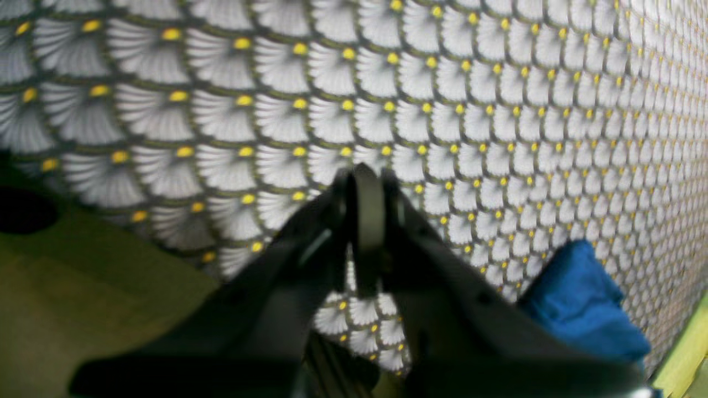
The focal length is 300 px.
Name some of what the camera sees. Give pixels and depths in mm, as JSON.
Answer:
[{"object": "T-shirt", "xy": [581, 304], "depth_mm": 309}]

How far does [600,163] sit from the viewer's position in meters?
0.29

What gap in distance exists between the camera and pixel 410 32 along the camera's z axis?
0.583 feet

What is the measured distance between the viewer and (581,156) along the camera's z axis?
278mm

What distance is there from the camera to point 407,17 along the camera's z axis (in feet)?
0.57

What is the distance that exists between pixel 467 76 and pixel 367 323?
194 millimetres

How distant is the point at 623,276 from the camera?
387mm

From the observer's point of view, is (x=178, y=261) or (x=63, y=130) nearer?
(x=63, y=130)

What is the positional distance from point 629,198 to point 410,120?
312mm

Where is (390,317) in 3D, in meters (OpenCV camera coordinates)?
(0.024, 0.093, 0.243)

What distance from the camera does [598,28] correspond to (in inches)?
9.48

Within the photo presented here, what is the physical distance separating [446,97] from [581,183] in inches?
7.51

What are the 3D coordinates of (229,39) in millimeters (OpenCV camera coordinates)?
(-62, -78, 143)

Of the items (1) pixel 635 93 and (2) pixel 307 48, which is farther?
(1) pixel 635 93

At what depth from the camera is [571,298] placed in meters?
0.30

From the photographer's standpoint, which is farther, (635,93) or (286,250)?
(635,93)

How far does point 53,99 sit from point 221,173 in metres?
0.07

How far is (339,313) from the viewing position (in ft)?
0.72
